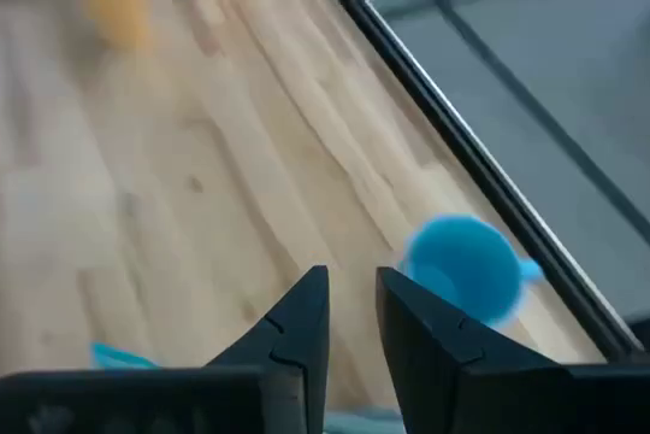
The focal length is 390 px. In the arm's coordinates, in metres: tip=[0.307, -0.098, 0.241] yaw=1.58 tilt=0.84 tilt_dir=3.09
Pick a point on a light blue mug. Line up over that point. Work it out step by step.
Light blue mug: pixel (461, 261)
Where the gripper would land: (314, 375)
Offset right in the image ≈ 0.121 m
Offset up in the image ≈ 0.087 m
Image right, in the arm's axes = (cos(yaw), sin(yaw)) = (cos(1.58), sin(1.58)) = (-0.009, 1.000)
Image up, in the arm's axes = (-sin(yaw), cos(yaw)) = (-1.000, -0.009)
Move = offset right × image right + offset up × image up = 0.121 × (-0.009, 1.000) + 0.087 × (-1.000, -0.009) = (-0.088, 0.120) m
New position = tip + move = (0.307, -0.098) + (-0.088, 0.120) = (0.219, 0.022) m
Distance to move = √((-0.088)² + 0.120²) = 0.149 m
Lined up to begin with (within 0.02 m)? 0.149 ≥ 0.02, so no
